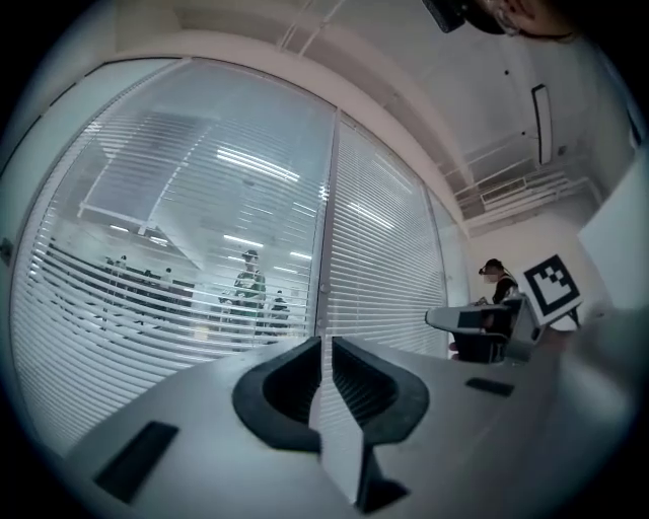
Point (267, 364) — depth? In cm, please. A rough figure will do.
=> The depth is 6 cm.
please estimate depth for point (227, 230)
In cm, please. A rough figure will do.
=> Roughly 34 cm.
From the camera's point of view, is point (221, 305) more than 40 cm away? Write 1 for yes and 0 for no.
=> 0
Is the vertical frame post seen at (328, 223) less than 20 cm from the camera? Write 1 for yes and 0 for no.
=> 0
